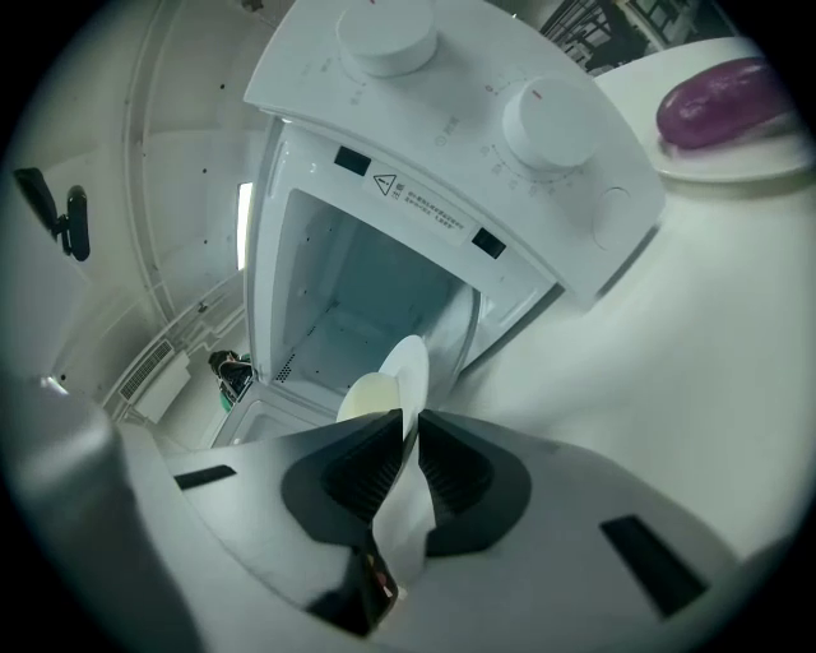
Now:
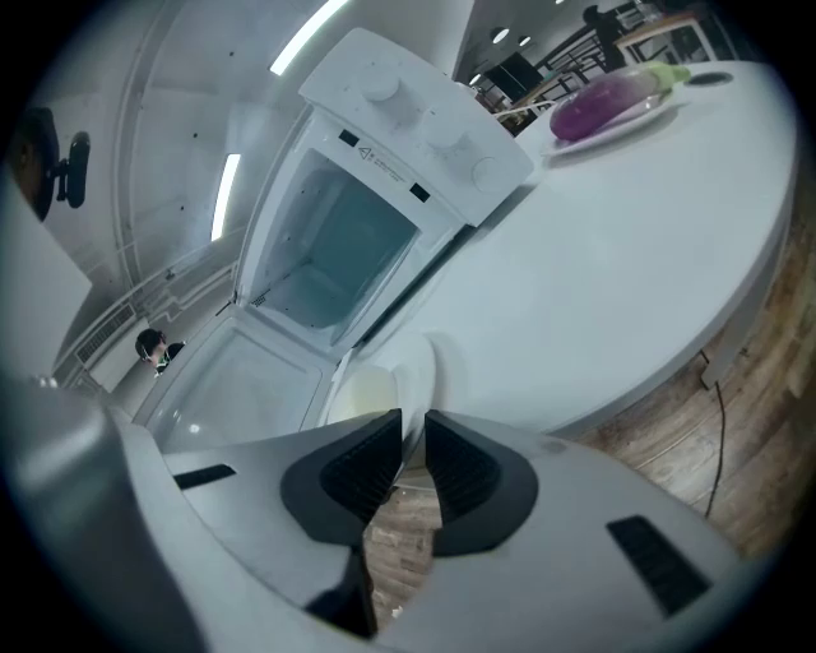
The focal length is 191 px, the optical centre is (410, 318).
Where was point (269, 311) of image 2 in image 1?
[298, 386]
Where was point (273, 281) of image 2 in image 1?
[296, 343]
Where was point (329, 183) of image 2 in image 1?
[340, 219]
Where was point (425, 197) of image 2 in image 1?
[498, 249]
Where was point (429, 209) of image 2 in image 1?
[504, 269]
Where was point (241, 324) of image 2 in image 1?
[269, 408]
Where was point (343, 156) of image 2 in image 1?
[349, 194]
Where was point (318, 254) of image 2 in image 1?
[343, 295]
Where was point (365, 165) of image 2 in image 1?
[389, 204]
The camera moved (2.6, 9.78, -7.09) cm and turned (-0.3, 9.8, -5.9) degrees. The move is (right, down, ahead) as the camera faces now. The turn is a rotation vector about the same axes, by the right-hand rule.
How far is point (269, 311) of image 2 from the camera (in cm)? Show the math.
In image 1: (298, 386)
Lens distortion: too large to triangulate
Estimated depth ≈ 31.1 cm
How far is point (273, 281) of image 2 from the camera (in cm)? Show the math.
In image 1: (296, 343)
Lens distortion: too large to triangulate
Estimated depth ≈ 34.7 cm
